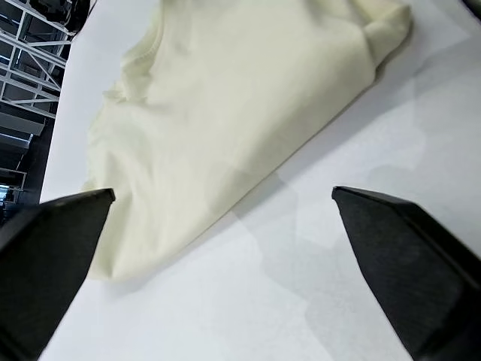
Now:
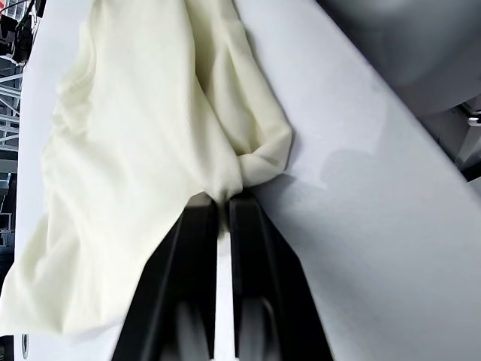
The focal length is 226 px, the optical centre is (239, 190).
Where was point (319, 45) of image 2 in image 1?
out of view
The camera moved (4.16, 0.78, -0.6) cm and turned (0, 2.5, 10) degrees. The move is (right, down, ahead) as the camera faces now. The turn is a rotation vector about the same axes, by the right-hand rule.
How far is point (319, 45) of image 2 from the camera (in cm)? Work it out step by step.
Match in image 1: out of view, so can't triangulate
Estimated depth ~ 8.2 cm
